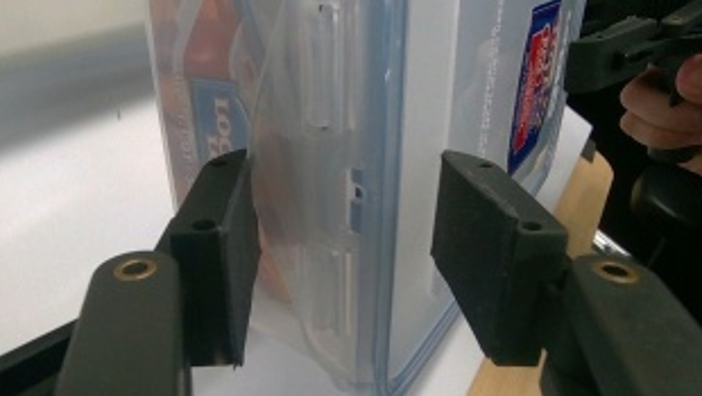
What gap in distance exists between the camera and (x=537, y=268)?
8.5 centimetres

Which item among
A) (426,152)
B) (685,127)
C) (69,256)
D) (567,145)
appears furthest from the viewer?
(567,145)

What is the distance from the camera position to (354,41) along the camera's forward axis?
9.6cm

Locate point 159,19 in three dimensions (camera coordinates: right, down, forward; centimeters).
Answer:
(-5.2, -4.9, 13.1)

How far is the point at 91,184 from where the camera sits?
0.691 feet

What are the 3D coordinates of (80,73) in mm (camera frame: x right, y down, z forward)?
(-142, -65, 248)

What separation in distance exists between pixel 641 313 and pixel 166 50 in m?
0.125

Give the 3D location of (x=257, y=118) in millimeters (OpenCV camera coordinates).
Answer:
(-23, -20, 120)

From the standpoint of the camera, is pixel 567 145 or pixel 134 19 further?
pixel 567 145

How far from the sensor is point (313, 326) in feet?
0.466

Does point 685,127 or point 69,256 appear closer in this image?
point 69,256

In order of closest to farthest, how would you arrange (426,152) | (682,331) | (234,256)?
(682,331), (234,256), (426,152)

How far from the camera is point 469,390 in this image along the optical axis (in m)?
0.240

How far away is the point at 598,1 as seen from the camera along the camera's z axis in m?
0.259

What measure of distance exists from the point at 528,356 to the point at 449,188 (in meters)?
0.039

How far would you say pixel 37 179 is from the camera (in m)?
0.199

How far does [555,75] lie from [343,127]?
0.509 feet

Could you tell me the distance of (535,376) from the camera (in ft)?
0.876

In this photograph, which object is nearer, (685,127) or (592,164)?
(685,127)

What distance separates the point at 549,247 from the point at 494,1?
9.7cm

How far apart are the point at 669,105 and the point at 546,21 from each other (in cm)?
10.8

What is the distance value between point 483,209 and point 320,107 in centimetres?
3.9

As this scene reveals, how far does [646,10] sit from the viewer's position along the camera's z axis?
10.40 inches
